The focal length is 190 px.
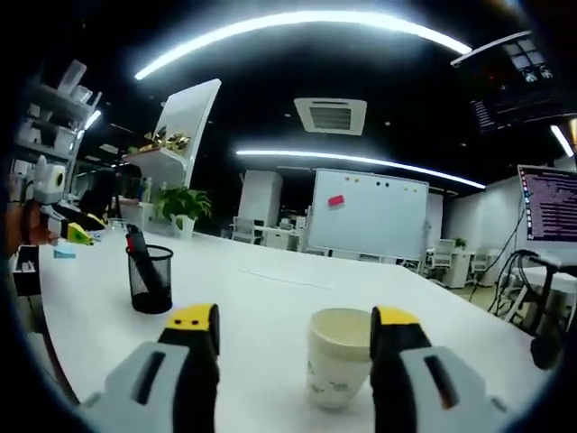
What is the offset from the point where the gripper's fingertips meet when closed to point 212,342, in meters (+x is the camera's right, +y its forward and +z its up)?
(-0.053, -0.056, -0.006)

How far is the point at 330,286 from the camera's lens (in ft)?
1.780

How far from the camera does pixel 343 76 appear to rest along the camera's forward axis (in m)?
1.805

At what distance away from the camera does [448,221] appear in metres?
5.038

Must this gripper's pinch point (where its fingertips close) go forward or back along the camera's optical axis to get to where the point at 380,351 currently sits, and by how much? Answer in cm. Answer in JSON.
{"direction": "back", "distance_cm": 6.6}

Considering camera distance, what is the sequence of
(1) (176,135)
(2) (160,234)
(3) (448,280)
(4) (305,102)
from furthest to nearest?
1. (3) (448,280)
2. (4) (305,102)
3. (1) (176,135)
4. (2) (160,234)

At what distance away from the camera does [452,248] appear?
2.725 m

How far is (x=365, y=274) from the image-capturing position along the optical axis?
0.740 m

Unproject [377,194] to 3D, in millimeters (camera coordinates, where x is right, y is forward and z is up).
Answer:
(590, 1296, 164)

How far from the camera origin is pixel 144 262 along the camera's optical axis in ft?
0.666

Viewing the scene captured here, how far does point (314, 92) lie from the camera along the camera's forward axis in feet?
7.279

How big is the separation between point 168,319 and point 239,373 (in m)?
0.149

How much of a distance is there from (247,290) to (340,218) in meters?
1.033

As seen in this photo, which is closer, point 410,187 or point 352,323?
point 352,323

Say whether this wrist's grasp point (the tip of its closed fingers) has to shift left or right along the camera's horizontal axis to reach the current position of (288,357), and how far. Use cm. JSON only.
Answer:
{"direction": "left", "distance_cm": 2.1}

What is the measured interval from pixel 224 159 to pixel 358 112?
161.23 inches

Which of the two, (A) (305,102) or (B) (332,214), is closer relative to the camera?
(B) (332,214)

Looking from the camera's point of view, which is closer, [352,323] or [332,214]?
[352,323]

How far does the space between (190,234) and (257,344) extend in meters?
0.995

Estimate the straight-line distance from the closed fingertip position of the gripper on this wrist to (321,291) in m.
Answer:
0.394

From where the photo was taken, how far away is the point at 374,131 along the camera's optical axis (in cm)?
296.3

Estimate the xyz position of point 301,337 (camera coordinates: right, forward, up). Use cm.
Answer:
(0.8, 25.3, -18.9)

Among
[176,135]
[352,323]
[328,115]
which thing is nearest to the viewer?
[352,323]

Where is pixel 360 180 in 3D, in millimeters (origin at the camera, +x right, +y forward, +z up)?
(471, 1338, 267)

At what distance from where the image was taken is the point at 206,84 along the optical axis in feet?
4.243

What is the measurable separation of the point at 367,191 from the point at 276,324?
4.019 ft

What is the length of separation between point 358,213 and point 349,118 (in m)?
1.781
